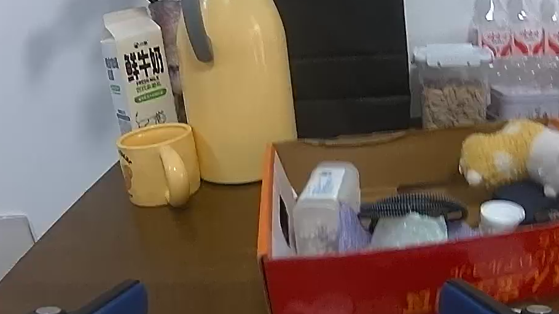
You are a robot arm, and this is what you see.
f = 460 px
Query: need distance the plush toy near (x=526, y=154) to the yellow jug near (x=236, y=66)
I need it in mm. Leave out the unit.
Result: 328
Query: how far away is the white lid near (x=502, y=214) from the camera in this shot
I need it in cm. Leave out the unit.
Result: 36
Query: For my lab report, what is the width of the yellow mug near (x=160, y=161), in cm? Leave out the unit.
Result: 9
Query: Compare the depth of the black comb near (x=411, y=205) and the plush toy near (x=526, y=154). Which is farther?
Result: plush toy
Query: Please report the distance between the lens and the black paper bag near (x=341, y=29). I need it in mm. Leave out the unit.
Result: 630
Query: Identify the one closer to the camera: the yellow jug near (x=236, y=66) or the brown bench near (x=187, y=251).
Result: brown bench
